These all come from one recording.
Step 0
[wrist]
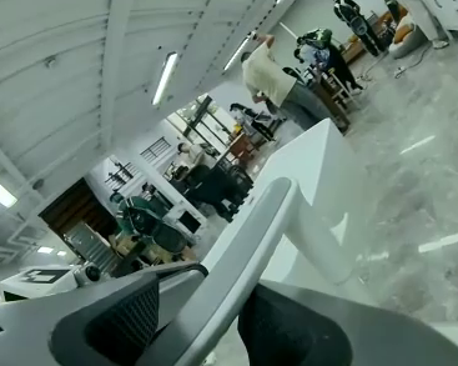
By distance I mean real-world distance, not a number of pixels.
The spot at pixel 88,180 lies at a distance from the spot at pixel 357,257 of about 4.52 m.
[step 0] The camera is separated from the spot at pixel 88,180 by 3.43 m.
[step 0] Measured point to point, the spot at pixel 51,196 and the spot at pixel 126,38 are 2.99 m apart.
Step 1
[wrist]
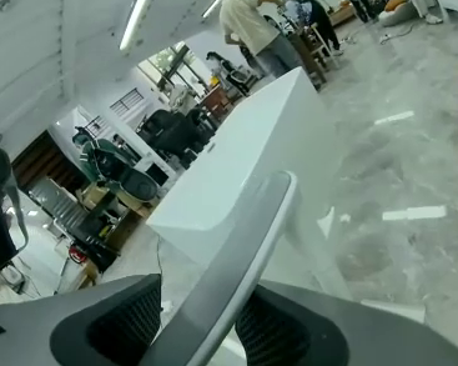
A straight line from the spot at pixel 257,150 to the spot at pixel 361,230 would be 0.63 m long.
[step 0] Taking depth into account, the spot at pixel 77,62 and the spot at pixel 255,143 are 4.38 m apart.
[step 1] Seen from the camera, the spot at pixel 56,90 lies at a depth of 2.36 m.
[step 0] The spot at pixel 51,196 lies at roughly 2.55 m from the camera.
